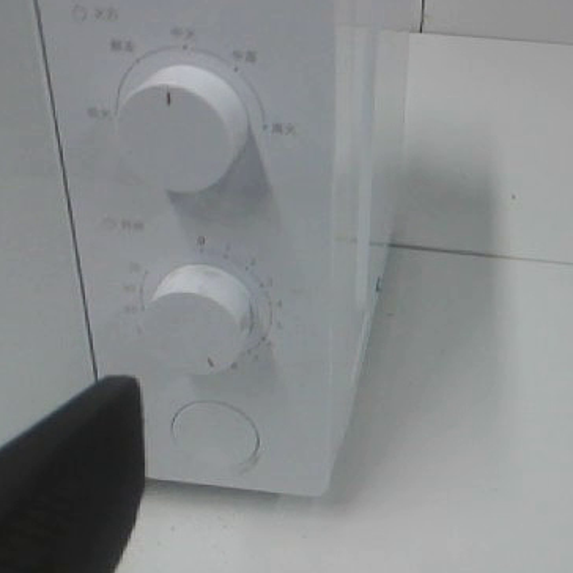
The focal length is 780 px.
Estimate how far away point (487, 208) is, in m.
0.61
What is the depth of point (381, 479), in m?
0.36
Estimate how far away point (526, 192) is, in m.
0.64
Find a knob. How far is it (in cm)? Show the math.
Location: (181, 120)
Edge pixels: (136, 172), (226, 82)
Span in the image = √((226 − 136)² + (172 − 82)²) = 127 px
Physical span ≈ 4.0 cm
Depth = focal length × physical span ÷ span in the image = 780 × 4.0 ÷ 127 = 24.6 cm
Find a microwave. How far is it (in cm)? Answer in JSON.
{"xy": [150, 76], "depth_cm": 24.8}
